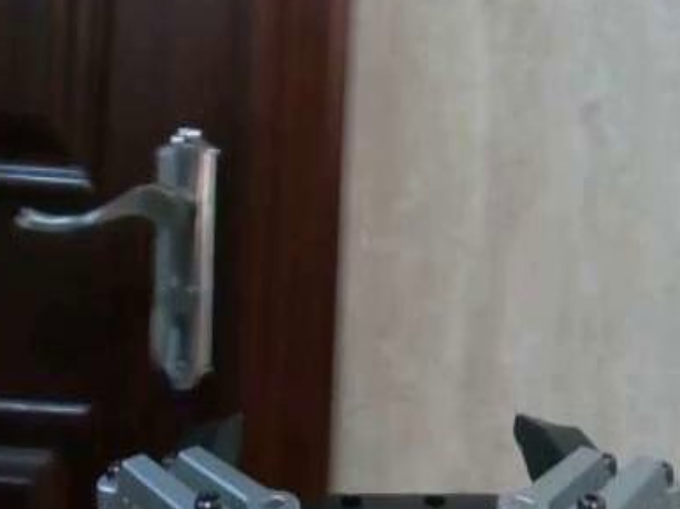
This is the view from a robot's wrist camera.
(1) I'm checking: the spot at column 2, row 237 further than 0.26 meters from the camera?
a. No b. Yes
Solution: b.
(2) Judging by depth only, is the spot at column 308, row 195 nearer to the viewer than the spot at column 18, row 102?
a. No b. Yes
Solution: b.
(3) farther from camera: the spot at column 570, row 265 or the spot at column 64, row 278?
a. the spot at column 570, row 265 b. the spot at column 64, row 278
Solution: b.
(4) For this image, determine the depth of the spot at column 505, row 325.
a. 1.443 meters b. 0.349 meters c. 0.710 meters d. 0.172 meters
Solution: b.
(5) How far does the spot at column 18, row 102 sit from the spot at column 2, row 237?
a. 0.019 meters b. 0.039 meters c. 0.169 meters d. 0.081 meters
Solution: d.
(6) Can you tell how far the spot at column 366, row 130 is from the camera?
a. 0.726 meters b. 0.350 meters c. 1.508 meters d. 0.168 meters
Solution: b.
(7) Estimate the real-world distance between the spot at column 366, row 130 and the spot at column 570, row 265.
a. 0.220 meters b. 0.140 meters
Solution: b.
